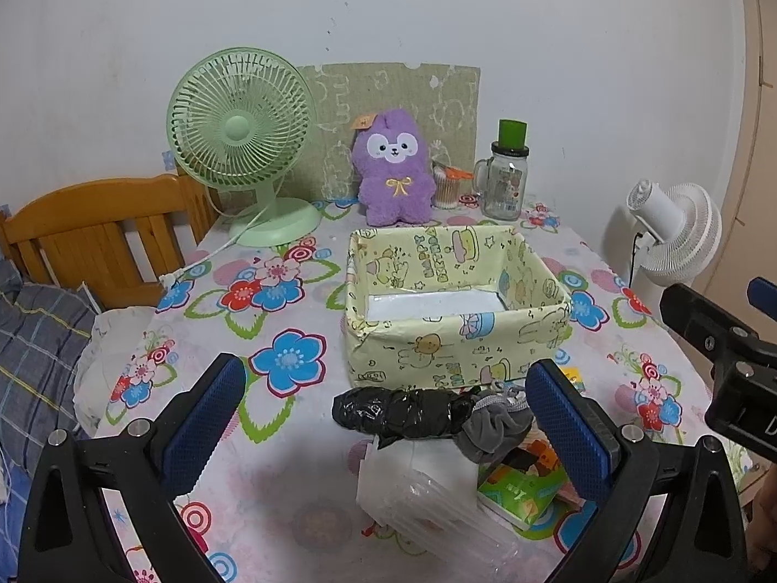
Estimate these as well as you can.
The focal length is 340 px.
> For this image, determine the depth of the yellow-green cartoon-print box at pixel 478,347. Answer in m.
about 0.271 m
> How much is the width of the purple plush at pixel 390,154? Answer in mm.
about 123 mm
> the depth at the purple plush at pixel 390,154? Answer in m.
about 0.569 m
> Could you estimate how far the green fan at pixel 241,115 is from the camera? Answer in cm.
about 38.8 cm
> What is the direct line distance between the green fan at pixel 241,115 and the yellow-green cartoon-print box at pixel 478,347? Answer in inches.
about 15.5 in
